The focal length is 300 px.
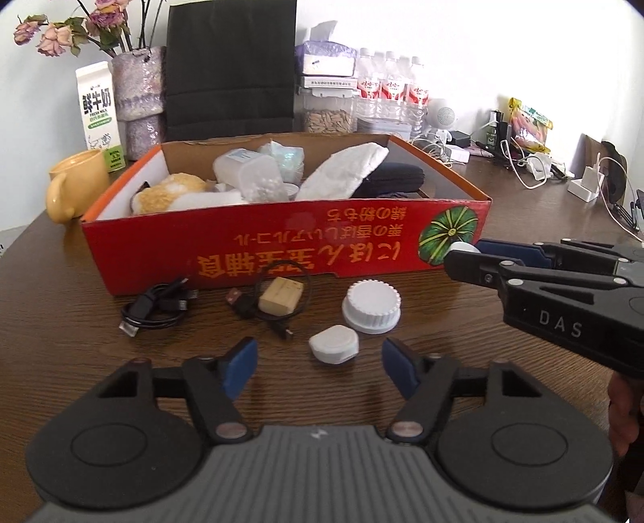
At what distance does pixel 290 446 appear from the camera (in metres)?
0.054

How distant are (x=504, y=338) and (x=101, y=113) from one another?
0.684 metres

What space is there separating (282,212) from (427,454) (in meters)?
0.166

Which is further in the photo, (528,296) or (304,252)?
(304,252)

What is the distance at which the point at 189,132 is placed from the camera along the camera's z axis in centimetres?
51.0

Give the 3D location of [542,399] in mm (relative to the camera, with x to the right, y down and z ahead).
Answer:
(59, 35, 58)

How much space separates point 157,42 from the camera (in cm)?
42.9

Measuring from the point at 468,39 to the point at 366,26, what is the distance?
28.3 cm

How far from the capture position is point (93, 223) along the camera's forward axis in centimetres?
16.3

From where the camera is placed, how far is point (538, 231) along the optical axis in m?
0.350

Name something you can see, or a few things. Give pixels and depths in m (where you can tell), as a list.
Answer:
- milk carton (98,111): 0.392 m
- coiled black cable (155,312)
- yellow mug (74,189): 0.297 m
- black paper bag (231,64): 0.450 m
- large ribbed white lid (370,308): 0.194 m
- small white oval case (333,344): 0.173 m

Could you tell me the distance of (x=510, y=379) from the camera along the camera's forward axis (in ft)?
0.257

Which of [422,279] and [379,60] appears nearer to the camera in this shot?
[422,279]

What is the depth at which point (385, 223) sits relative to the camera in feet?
0.700

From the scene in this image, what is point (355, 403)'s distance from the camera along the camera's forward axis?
0.156 metres

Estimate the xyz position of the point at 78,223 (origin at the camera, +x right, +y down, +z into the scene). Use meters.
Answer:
(-0.330, -0.061, 0.308)

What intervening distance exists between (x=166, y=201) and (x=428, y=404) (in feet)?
0.796

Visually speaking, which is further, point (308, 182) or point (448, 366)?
point (308, 182)
